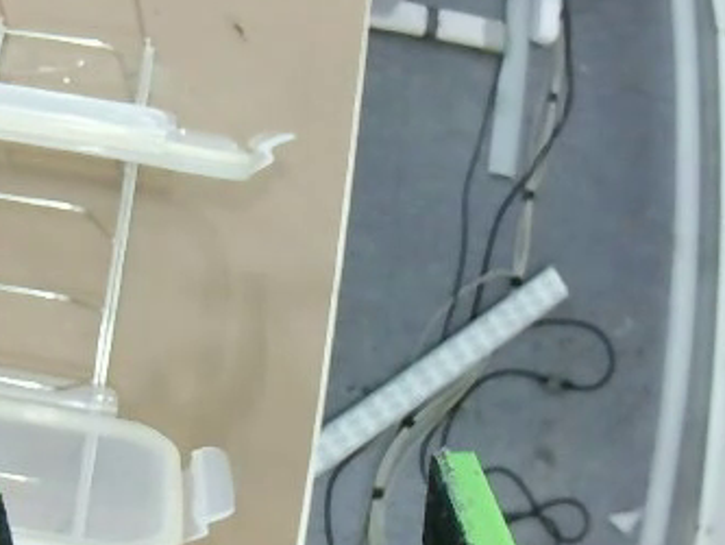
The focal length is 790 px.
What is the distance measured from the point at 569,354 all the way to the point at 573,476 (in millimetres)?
224

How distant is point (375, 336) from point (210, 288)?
919 millimetres

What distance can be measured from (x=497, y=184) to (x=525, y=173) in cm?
6.4

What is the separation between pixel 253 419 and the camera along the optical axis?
421 mm

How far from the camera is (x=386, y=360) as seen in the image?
52.38 inches

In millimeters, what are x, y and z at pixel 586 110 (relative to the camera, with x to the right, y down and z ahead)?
(446, -318, 1497)

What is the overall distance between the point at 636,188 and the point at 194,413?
128.5 cm

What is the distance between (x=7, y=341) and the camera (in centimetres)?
39.6

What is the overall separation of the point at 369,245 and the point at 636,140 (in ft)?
2.005

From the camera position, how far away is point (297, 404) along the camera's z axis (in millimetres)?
427

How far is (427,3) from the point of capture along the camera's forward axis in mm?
1425

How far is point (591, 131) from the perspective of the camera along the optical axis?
58.80 inches

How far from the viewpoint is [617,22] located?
1.547 metres

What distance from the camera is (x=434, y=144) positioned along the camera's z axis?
1398 mm

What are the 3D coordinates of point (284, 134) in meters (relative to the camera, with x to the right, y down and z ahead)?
(-0.043, -0.078, 0.441)

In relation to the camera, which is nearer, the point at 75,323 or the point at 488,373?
the point at 75,323

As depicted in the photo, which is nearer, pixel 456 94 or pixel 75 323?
pixel 75 323

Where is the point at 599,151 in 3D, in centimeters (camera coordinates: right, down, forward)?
(46.7, -23.6, 149.3)

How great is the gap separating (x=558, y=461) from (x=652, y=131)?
679 mm

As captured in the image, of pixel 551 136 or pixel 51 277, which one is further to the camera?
pixel 551 136

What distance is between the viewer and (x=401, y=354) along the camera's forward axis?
133.8cm
